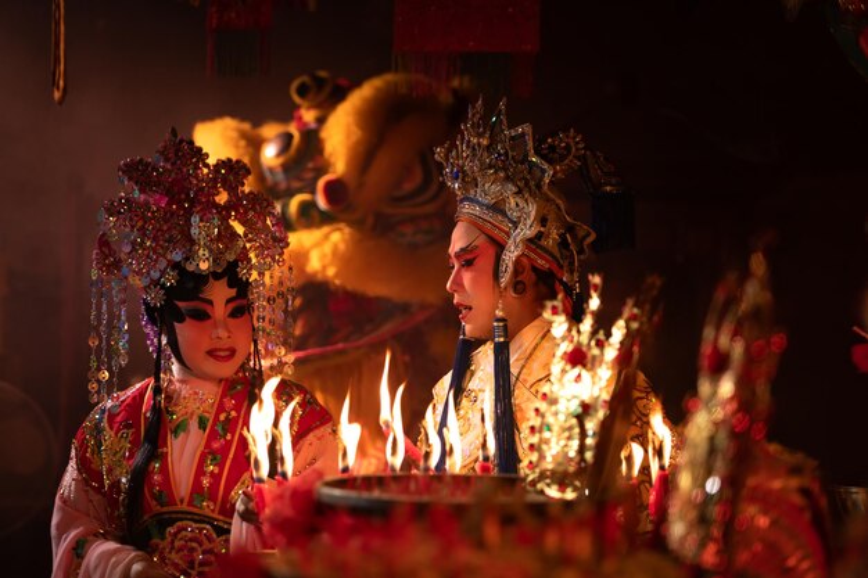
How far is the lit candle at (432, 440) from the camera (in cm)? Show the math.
Edges: (432, 401), (434, 471)
Physical size ≈ 14.2 cm
Apparent size = sqrt((434 - 432)^2 + (471 - 401)^2) = 70 px
Focal length ≈ 1270 px
Distance = focal length * physical size / apparent size = 1270 * 14.2 / 70 = 257.6 cm
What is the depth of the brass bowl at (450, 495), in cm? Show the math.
Edges: (317, 500), (554, 500)
Physical size ≈ 37.2 cm
Apparent size = 554 - 317 = 237 px
Distance = focal length * physical size / apparent size = 1270 * 37.2 / 237 = 199.3 cm
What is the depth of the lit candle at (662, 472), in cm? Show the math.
Edges: (659, 400), (658, 546)
Physical size ≈ 31.8 cm
Apparent size = sqrt((659 - 658)^2 + (546 - 400)^2) = 146 px
Distance = focal length * physical size / apparent size = 1270 * 31.8 / 146 = 276.6 cm
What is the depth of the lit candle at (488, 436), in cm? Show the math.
Edges: (487, 389), (484, 473)
Physical size ≈ 19.2 cm
Apparent size = sqrt((487 - 484)^2 + (473 - 389)^2) = 84 px
Distance = focal length * physical size / apparent size = 1270 * 19.2 / 84 = 290.3 cm
